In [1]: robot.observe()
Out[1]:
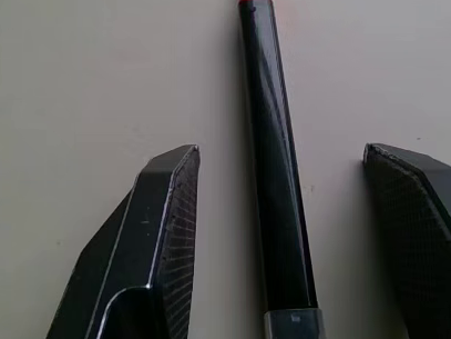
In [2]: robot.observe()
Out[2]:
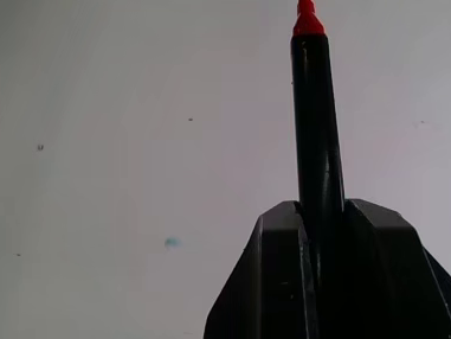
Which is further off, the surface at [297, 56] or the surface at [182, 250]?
the surface at [182, 250]
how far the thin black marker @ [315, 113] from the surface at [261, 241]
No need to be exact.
approximately 37 millimetres
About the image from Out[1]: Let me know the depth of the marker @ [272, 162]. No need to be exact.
approximately 95 millimetres
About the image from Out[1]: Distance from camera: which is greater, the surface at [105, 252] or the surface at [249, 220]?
the surface at [249, 220]
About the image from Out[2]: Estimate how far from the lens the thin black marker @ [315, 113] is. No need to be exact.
approximately 99 millimetres
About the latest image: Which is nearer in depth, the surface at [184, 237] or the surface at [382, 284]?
the surface at [382, 284]
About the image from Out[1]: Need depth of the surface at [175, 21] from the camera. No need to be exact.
approximately 130 millimetres
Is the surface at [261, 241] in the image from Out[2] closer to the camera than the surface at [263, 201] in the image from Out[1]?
yes
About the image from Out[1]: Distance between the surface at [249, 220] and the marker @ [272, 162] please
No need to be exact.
approximately 19 millimetres
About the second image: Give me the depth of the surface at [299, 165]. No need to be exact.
approximately 97 millimetres
